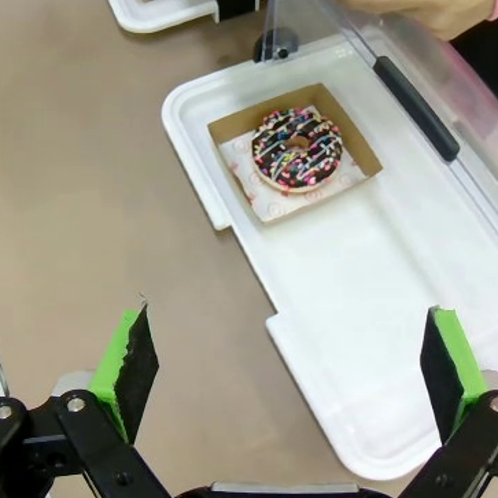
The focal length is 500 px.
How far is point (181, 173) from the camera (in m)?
0.525
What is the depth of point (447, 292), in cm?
47.2
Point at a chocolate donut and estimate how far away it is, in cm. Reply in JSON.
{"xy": [297, 144], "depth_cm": 50.4}
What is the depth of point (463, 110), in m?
0.345
